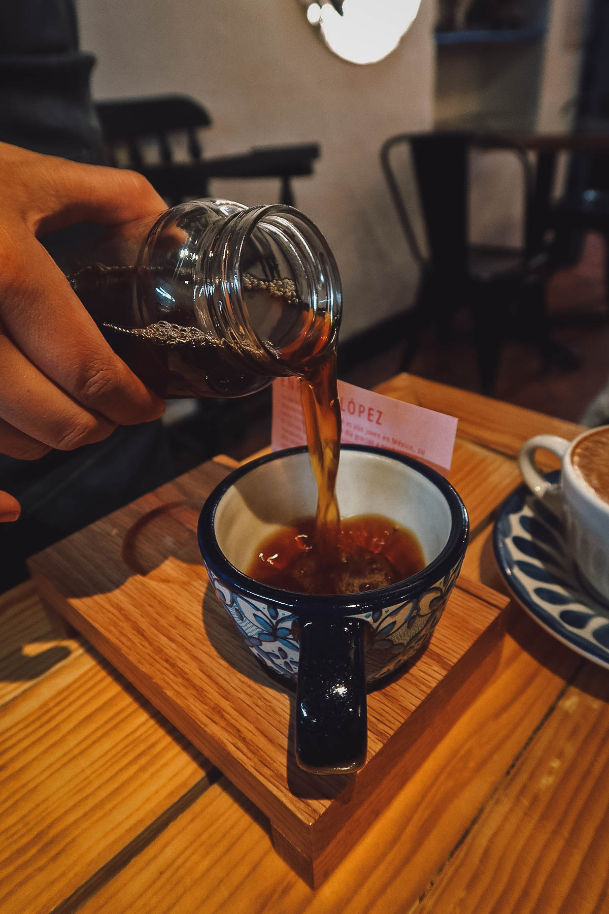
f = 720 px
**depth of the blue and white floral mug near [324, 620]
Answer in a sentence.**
Its depth is about 0.205 m.

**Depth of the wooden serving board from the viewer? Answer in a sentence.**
It's roughly 0.246 m from the lens.

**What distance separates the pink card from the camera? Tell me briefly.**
Maybe 0.304 m.

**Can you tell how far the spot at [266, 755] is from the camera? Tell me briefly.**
Close to 0.222 m.

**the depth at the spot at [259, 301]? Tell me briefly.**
About 0.275 m.

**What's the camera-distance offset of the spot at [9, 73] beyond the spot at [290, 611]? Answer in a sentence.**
That's about 0.172 m.

